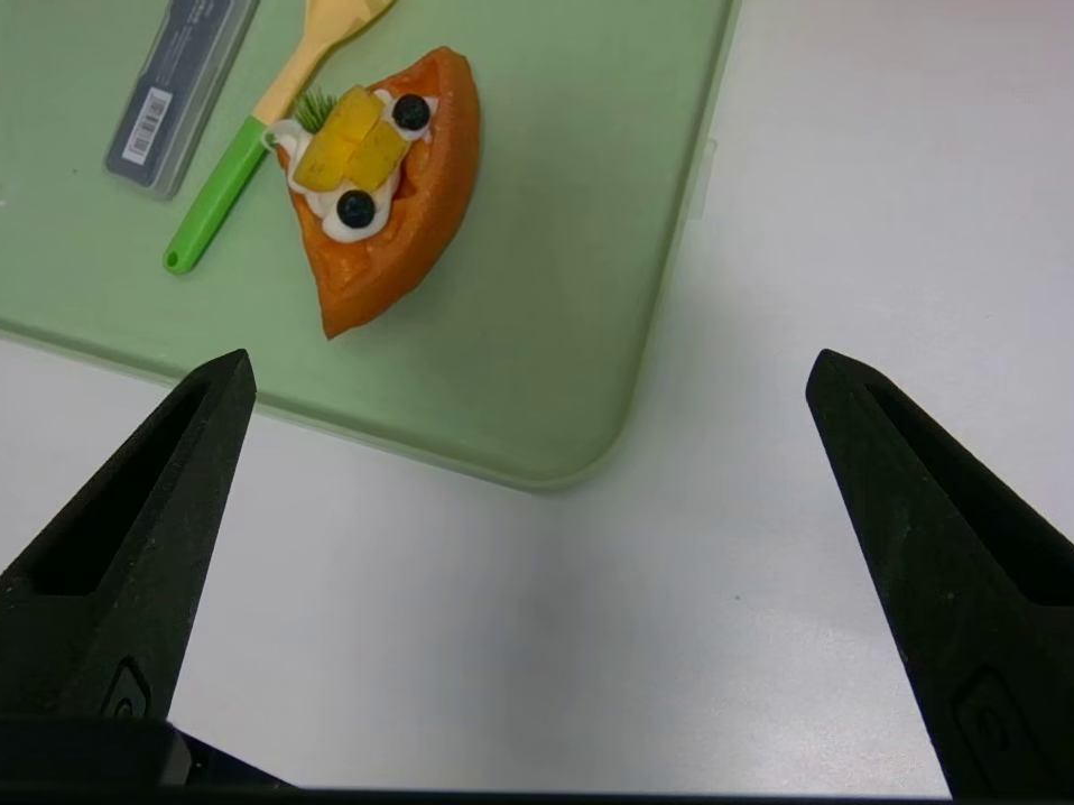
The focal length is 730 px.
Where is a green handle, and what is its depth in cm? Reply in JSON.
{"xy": [218, 195], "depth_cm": 31.2}
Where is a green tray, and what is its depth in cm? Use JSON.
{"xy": [482, 380], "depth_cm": 28.2}
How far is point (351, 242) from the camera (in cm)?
26.3
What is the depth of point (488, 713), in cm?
27.0
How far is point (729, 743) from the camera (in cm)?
24.4
